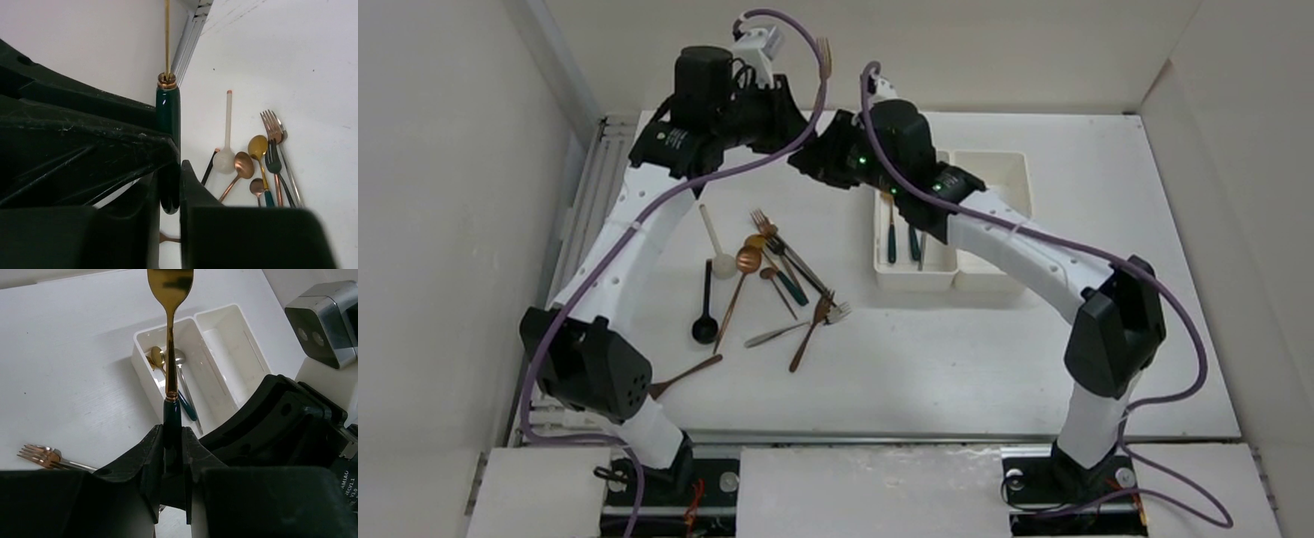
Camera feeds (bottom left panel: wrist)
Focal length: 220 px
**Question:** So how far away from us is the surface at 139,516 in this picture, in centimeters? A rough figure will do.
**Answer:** About 7 centimeters from the camera.

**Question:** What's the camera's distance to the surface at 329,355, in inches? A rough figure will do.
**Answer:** About 5 inches from the camera.

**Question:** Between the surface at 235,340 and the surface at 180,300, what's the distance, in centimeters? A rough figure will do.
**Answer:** I get 47 centimeters.

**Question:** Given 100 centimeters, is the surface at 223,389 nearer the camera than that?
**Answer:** Yes

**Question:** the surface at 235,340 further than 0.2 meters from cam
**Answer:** Yes

